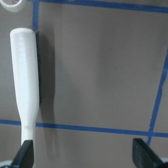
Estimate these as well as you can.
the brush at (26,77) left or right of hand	Left.
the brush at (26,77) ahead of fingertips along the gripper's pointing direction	95 millimeters.
